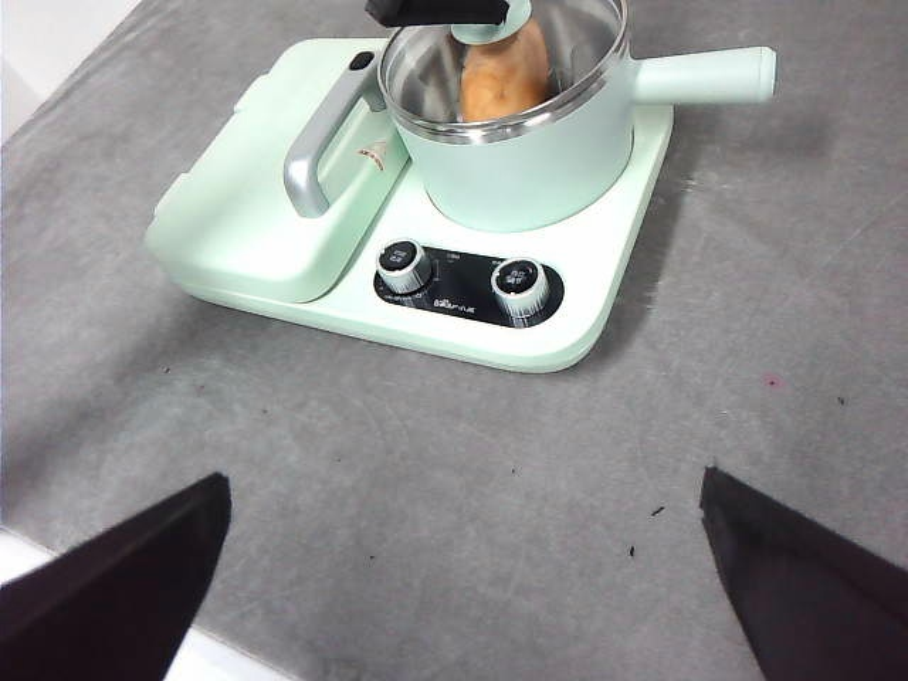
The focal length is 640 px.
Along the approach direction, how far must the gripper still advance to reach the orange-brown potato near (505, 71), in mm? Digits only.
321
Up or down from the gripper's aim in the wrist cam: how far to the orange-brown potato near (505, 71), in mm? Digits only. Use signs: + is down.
-82
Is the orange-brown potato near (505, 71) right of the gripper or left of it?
right
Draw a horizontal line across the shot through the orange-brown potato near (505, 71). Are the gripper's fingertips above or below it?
below
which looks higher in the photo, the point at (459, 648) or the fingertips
the fingertips
